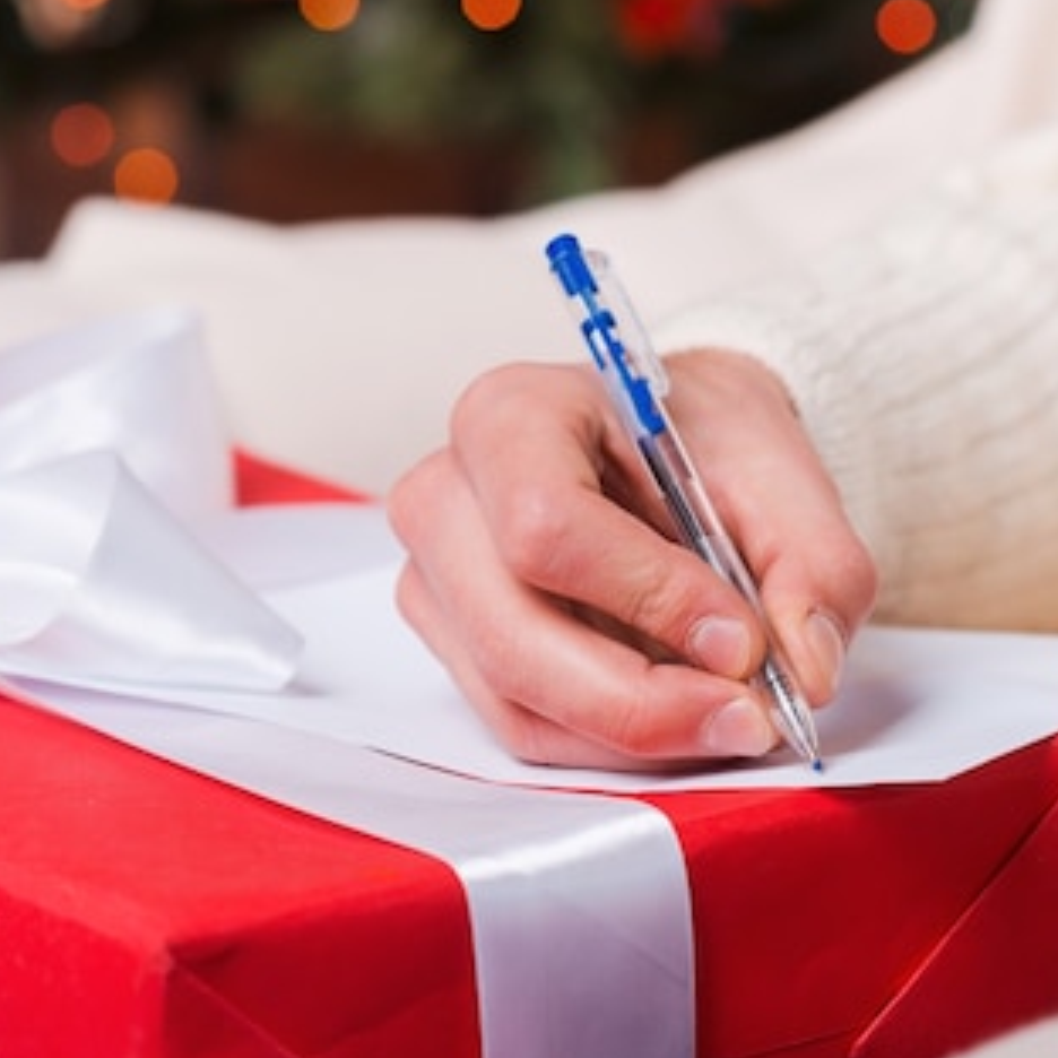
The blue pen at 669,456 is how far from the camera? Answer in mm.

1034 mm

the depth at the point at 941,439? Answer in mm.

1185 mm

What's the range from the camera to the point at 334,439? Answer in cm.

134.7 cm

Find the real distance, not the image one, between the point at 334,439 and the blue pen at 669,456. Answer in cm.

33.2 cm

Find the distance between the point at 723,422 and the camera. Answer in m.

1.076 m

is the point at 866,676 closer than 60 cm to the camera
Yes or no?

no

